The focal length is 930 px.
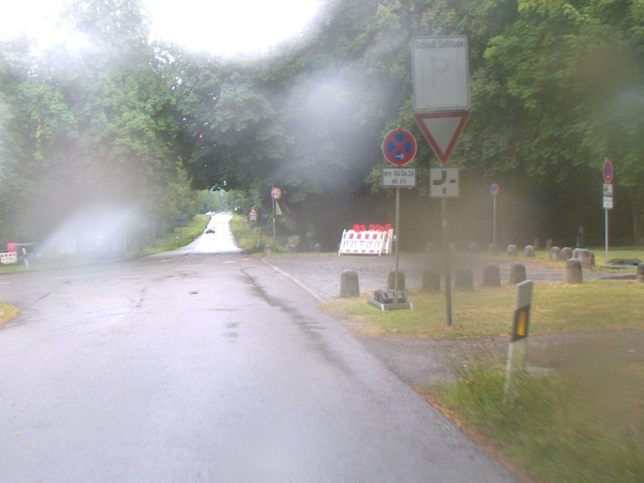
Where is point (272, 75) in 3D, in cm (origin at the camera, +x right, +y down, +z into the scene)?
(-268, -858, 5011)

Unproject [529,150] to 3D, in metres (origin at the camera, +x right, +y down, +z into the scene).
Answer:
(10.16, -4.28, 46.31)

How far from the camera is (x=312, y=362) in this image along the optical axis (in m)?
10.3

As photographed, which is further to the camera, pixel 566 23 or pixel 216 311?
pixel 566 23

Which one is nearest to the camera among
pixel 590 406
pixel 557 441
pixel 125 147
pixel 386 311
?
pixel 557 441

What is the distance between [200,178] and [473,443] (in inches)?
1992

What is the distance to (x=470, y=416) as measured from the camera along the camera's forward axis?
7.57 metres

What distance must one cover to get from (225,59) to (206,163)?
6.35 metres

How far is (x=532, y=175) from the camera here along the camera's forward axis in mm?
48120

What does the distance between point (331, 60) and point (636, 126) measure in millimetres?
18204

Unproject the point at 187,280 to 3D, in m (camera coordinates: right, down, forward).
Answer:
(-3.60, 1.01, 24.64)

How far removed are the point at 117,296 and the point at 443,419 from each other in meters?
14.2

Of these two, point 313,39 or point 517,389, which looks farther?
point 313,39

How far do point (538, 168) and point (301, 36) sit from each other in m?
15.2

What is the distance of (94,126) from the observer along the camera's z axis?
50.5m

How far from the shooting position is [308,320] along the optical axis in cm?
1437

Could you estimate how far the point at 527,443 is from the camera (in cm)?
648

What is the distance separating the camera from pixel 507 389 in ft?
24.6

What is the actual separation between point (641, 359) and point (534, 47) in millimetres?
35041

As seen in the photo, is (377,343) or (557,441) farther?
(377,343)

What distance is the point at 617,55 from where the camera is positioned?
1464 inches

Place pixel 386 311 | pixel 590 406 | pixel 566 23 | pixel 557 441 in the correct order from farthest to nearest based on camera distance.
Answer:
pixel 566 23 > pixel 386 311 > pixel 590 406 > pixel 557 441

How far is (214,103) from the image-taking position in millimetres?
51705
